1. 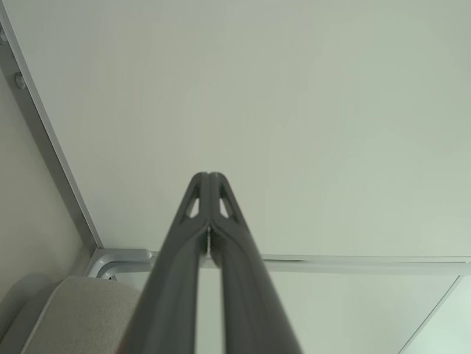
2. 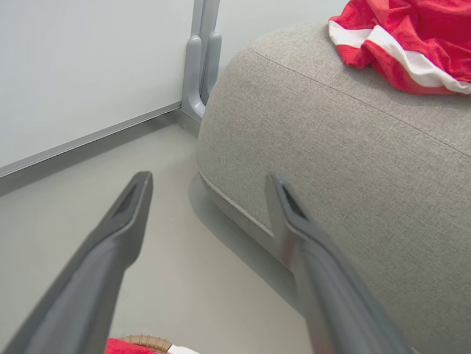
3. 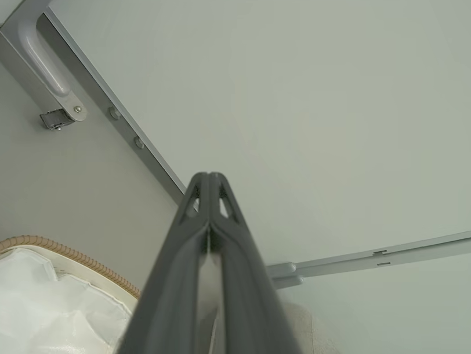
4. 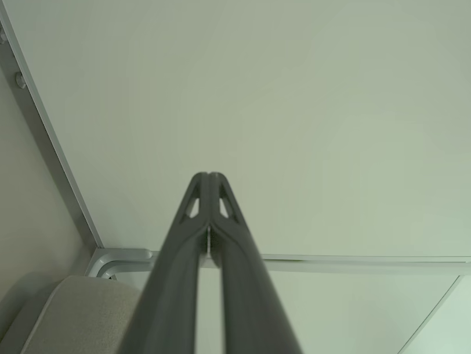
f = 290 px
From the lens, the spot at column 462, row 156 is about 63.9 cm away.
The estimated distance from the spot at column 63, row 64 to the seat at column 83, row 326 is 52.9 cm.
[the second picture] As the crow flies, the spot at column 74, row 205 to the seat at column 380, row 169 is 48.2 cm.
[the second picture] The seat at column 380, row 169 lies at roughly 29.4 cm from the camera.
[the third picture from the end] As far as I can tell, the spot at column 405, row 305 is 32.6 cm from the camera.
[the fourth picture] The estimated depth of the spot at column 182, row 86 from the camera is 55.4 cm.
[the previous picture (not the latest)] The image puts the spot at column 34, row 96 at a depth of 51.6 cm.
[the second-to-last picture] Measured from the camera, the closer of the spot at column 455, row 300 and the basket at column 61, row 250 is the basket at column 61, row 250.
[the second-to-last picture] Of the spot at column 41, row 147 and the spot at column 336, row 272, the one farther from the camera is the spot at column 336, row 272.
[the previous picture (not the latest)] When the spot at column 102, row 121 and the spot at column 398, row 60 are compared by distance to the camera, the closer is the spot at column 398, row 60.
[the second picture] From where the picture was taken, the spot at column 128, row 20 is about 45.8 cm away.
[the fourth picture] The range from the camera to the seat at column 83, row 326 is 54.3 cm.
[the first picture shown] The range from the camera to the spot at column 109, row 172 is 67.8 cm.
